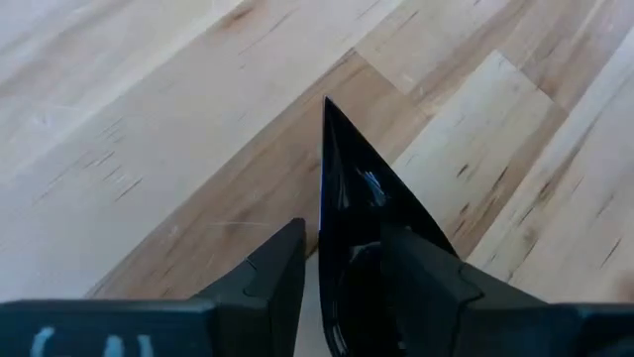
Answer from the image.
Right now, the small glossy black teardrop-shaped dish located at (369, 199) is 0.6 inches from the gripper tips.
